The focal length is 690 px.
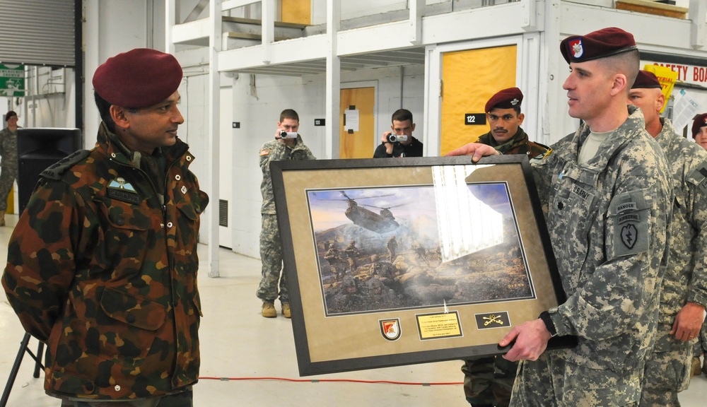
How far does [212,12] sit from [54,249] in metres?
5.88

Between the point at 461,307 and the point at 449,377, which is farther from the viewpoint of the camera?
the point at 449,377

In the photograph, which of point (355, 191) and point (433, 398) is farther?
point (433, 398)

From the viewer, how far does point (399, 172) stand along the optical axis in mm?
2055

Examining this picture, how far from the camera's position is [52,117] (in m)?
13.4

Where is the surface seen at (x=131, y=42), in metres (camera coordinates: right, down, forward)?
(-3.75, -2.74, 11.63)

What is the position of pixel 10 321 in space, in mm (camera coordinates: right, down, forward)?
(-2864, 988, 5730)

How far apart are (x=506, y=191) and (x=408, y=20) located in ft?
10.8

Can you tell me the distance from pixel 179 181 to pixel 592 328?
124 centimetres

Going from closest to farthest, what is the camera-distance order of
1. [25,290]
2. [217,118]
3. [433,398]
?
[25,290], [433,398], [217,118]

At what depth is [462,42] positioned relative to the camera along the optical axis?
4805mm

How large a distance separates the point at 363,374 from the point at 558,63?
2353mm

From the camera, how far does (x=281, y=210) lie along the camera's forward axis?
1.87 meters

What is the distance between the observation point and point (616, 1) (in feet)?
15.4

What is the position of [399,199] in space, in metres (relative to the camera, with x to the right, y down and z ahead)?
(0.13, -0.01, 2.03)

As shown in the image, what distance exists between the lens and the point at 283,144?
19.1 ft

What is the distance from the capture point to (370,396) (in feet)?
13.4

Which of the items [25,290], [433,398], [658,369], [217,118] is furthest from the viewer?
[217,118]

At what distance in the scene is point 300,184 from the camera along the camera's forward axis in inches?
75.7

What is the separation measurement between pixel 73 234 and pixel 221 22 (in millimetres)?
6054

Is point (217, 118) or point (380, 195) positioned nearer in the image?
point (380, 195)

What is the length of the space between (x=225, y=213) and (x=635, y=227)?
27.4 ft

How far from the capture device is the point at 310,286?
183 centimetres
